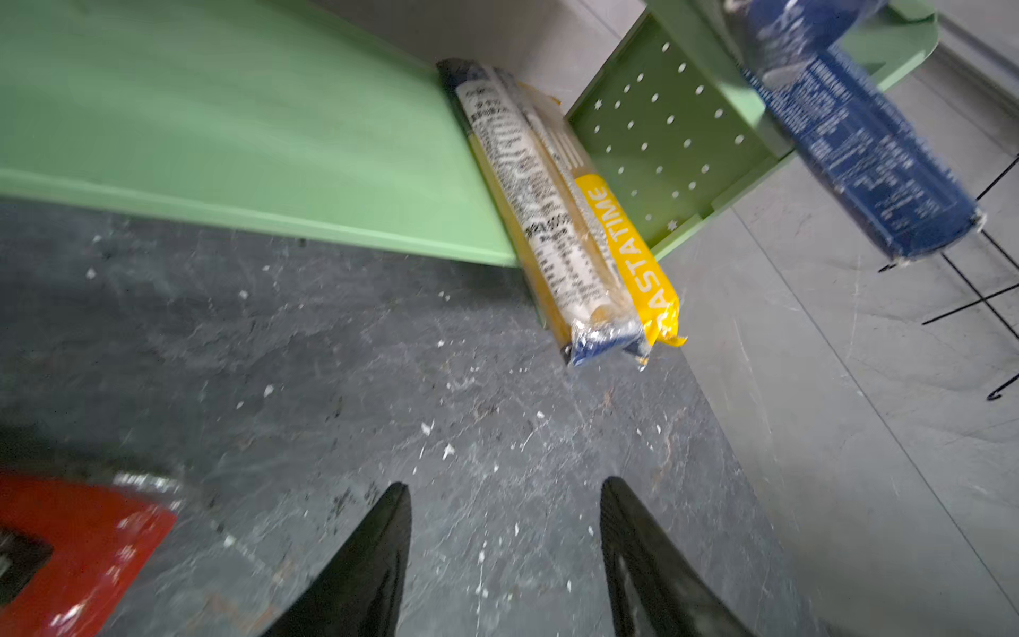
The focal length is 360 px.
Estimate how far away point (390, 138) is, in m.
0.230
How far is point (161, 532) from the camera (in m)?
0.165
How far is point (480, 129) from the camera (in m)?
0.273
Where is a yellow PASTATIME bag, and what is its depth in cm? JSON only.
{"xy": [653, 293], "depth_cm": 26.1}
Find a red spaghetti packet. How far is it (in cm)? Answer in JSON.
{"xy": [97, 532], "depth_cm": 14.9}
